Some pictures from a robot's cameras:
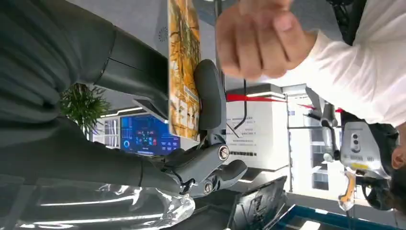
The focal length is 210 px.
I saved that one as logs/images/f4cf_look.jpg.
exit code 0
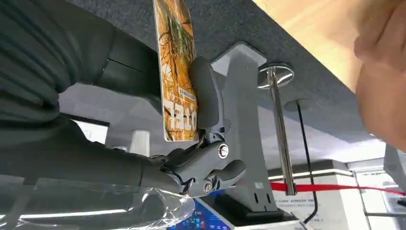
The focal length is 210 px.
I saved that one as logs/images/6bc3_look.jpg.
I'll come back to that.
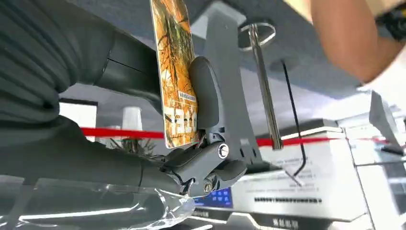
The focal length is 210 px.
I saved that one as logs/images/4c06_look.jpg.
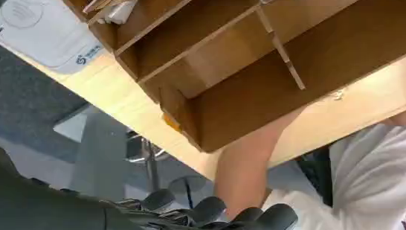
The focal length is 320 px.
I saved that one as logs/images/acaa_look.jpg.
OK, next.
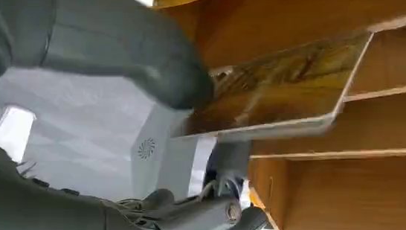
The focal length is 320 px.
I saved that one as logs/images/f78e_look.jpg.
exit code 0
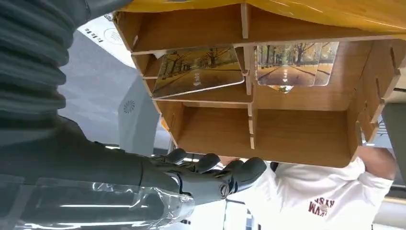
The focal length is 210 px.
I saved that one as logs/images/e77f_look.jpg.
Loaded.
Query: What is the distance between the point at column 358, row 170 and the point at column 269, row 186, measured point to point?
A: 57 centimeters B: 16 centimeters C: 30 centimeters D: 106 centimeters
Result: C
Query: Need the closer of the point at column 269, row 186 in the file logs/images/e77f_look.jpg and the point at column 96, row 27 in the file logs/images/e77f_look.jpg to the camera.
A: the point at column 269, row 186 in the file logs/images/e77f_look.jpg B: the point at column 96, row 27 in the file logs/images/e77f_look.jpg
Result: B
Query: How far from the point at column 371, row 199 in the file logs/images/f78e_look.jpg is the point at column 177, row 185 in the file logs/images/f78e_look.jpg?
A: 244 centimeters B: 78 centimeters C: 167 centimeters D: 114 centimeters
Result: D
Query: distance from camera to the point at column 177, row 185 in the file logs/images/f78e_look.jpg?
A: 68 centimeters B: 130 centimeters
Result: B
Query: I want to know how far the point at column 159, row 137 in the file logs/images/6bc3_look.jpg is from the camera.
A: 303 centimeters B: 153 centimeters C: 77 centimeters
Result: A
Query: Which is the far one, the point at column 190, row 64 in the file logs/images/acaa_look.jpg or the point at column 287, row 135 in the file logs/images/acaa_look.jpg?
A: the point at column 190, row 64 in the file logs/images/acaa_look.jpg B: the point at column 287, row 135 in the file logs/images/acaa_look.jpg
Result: B
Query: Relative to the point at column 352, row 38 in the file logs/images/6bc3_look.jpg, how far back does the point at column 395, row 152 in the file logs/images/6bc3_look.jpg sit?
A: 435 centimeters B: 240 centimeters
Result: B
